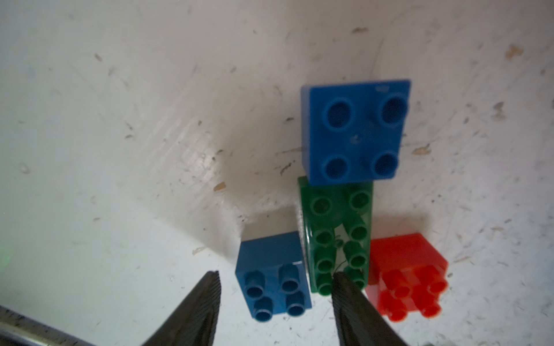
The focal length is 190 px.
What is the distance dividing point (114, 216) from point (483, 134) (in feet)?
0.577

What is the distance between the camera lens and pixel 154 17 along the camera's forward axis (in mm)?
66

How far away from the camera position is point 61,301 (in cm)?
11.7

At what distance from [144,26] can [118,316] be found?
0.514 feet

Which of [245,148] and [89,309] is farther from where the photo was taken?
[89,309]

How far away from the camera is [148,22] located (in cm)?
6.7

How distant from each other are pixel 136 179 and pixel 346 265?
4.30 inches

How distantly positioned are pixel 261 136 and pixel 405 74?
0.061 m

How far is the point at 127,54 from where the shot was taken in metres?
0.070

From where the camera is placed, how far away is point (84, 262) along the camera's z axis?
10.6 cm

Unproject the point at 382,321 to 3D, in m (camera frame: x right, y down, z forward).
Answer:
(0.036, 0.046, 0.064)

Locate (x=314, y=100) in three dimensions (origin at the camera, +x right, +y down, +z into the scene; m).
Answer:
(0.012, -0.021, 0.060)

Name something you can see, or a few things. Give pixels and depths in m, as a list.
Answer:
- lego [355, 132]: 0.063 m

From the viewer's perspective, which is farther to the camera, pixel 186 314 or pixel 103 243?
pixel 103 243

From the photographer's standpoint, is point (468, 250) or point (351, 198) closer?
point (351, 198)

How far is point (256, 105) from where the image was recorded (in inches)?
3.06

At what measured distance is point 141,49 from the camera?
0.069 metres

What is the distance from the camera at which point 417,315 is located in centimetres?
13.1
